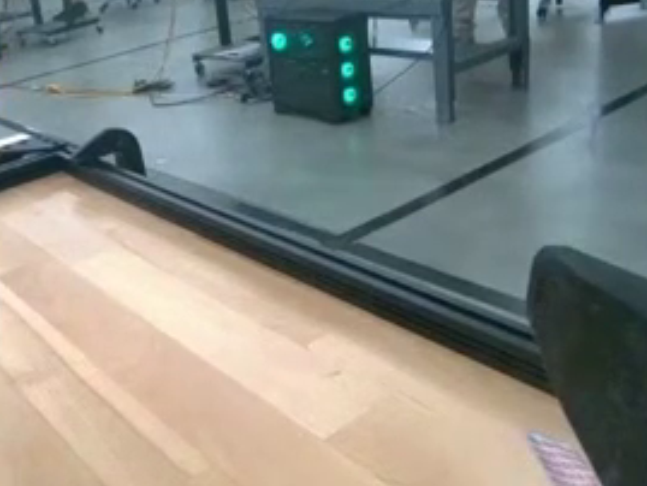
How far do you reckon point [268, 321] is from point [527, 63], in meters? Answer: That's roughly 3.58 meters.
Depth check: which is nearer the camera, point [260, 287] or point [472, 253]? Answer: Closer: point [260, 287]
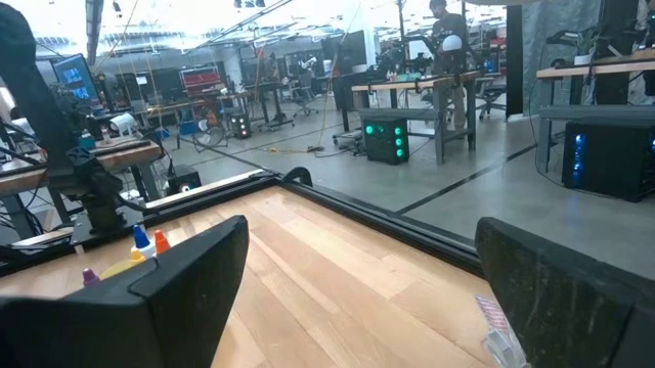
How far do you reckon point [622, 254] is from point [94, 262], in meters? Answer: That's roughly 2.08 meters.
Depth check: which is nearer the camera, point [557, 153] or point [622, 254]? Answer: Closer: point [622, 254]
